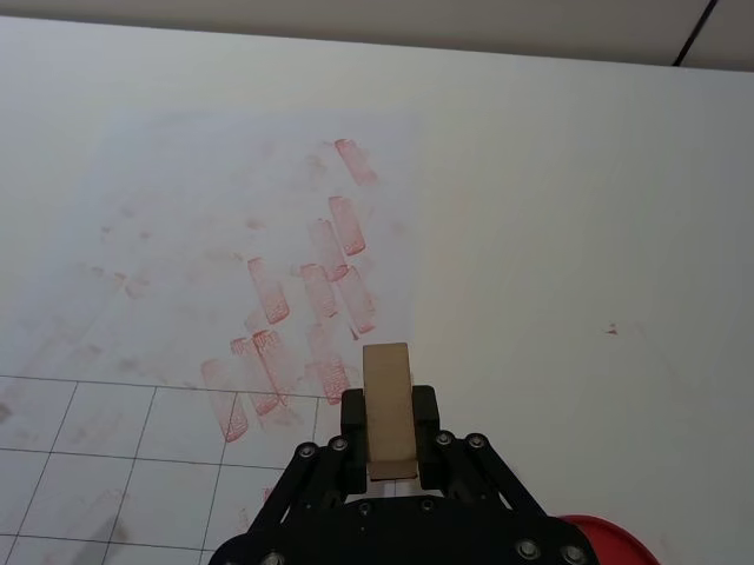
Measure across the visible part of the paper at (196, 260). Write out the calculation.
Real size ≈ 20.1 cm
Edges: (47, 257), (412, 265)
Size in pixels = √((412 − 47)² + (265 − 257)²) = 365 px
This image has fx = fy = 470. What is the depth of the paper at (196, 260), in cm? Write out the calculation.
Depth = focal length × real size ÷ size in pixels = 470 × 20.1 ÷ 365 = 25.9 cm
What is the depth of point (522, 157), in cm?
27.9
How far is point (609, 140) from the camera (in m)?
0.282
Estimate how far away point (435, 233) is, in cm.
25.7
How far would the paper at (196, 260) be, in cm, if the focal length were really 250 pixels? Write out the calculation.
Depth = focal length × real size ÷ size in pixels = 250 × 20.1 ÷ 365 = 13.8 cm
